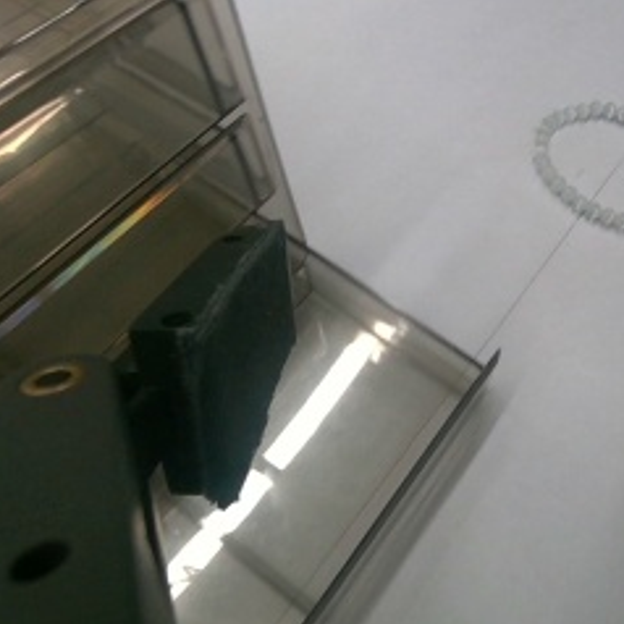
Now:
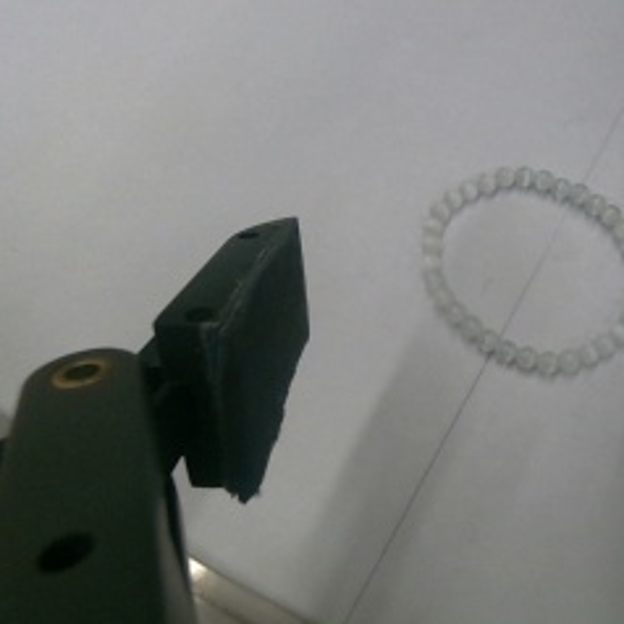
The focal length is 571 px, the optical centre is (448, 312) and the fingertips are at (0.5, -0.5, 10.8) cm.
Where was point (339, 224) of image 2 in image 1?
[475, 125]
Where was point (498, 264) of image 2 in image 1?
[588, 160]
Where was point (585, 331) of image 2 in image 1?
out of view
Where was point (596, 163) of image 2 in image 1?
out of view
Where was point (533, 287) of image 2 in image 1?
[613, 178]
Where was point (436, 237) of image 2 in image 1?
[546, 136]
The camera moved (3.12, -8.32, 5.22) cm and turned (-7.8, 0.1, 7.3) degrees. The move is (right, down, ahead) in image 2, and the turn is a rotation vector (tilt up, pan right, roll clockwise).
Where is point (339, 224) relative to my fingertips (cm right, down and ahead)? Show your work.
Same point in image 1: (475, 125)
Lens distortion: small
Corrected for the turn = (475, 125) rotated by (7.8, -0.1, -7.3) degrees = (445, 33)
Disparity in y = 33 − 224 = -191 px
Pixels from centre = 33 − 312 = -279 px
Depth = (focal length × move down − pixels from centre × move ahead) ÷ disparity = (571 × (-8.32) − (-279) × 5.22) ÷ (-191) = (-4750.72 − (-1456.38)) ÷ (-191) = -3294.34 ÷ (-191) = 17.2 cm
Right of the camera = (x − centre x) × depth ÷ focal length = (339 − 448) × 17.2 ÷ 571 = -3.3 cm
Down from the camera = (y − centre y) × depth ÷ focal length = (224 − 312) × 17.2 ÷ 571 = -2.7 cm
From the fingertips = (right, down, depth) − fingertips = (-3.3, -2.7, 17.2) − (0.5, -0.5, 10.8) = (-3.8, -2.2, 6.4) cm
Between the fingers? no
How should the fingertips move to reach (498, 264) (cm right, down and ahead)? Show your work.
Same point in image 1: (588, 160)
Lens distortion: small
Corrected for the turn = (588, 160) rotated by (7.8, -0.1, -7.3) degrees = (567, 56)
Disparity in y = 56 − 264 = -208 px
Pixels from centre = 56 − 312 = -256 px
Depth = (focal length × move down − pixels from centre × move ahead) ÷ disparity = (571 × (-8.32) − (-256) × 5.22) ÷ (-208) = (-4750.72 − (-1336.32)) ÷ (-208) = -3414.4 ÷ (-208) = 16.4 cm
Right of the camera = (x − centre x) × depth ÷ focal length = (498 − 448) × 16.4 ÷ 571 = 1.4 cm
Down from the camera = (y − centre y) × depth ÷ focal length = (264 − 312) × 16.4 ÷ 571 = -1.4 cm
From the fingertips = (right, down, depth) − fingertips = (1.4, -1.4, 16.4) − (0.5, -0.5, 10.8) = (0.9, -0.9, 5.6) cm
Between the fingers? no
